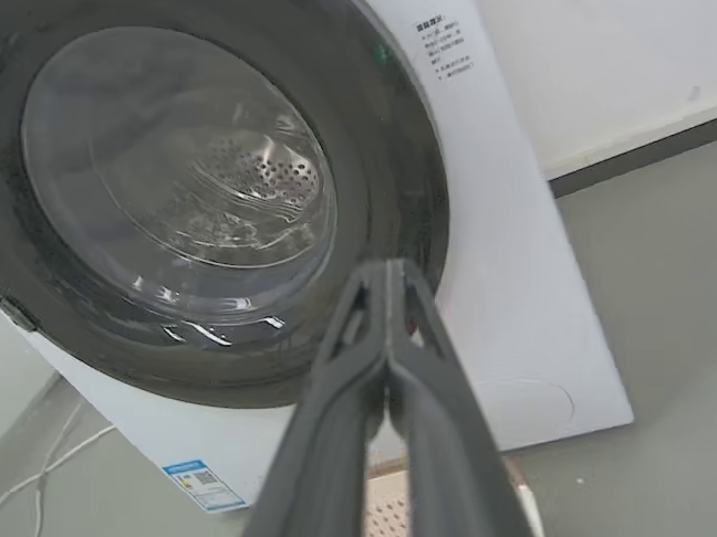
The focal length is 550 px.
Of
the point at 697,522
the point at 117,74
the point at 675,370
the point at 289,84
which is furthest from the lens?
the point at 675,370

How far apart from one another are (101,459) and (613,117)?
1239mm

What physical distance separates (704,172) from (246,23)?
0.88 m

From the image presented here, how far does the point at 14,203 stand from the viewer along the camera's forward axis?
1.758 ft

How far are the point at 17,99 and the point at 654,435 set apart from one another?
737 millimetres

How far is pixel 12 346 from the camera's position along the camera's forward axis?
54.48 inches

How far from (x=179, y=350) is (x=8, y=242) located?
0.20 meters

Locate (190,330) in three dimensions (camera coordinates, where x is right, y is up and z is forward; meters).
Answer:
(-0.184, -0.068, 0.608)

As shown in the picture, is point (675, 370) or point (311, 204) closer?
point (311, 204)

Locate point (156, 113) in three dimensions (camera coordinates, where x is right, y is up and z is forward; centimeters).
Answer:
(-18.6, 14.3, 50.2)

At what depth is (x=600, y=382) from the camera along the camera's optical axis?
0.59 m

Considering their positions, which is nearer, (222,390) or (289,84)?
(289,84)

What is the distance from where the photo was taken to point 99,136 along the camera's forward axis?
519 mm

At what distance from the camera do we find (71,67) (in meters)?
0.46

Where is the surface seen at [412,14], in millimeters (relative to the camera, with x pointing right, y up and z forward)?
(39, 188, 396)

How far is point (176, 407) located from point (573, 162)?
825 millimetres

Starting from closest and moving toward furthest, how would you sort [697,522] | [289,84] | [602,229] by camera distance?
[289,84], [697,522], [602,229]

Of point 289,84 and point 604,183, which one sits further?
point 604,183

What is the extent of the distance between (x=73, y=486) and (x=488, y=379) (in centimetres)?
97.3

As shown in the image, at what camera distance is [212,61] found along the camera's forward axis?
0.46 m

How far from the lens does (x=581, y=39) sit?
92.6 cm

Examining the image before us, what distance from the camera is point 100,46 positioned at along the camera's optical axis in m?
0.45

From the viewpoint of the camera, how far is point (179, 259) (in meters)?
0.61
